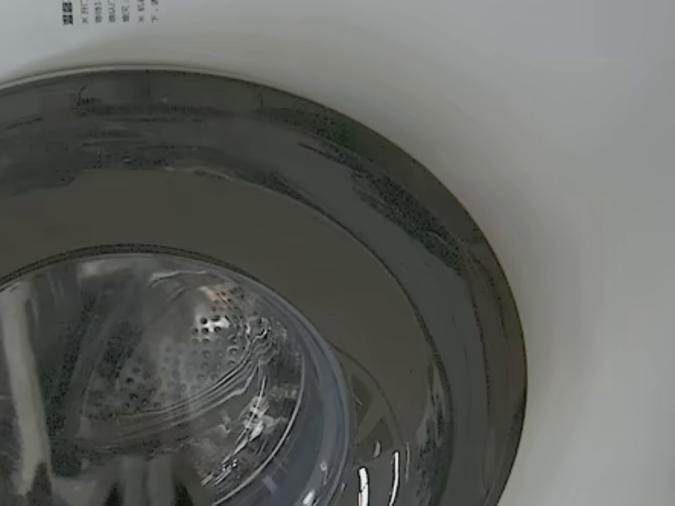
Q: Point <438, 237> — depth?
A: 42.8 cm.
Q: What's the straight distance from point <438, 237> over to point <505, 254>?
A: 7.2 cm.
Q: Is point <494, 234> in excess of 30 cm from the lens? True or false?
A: True.
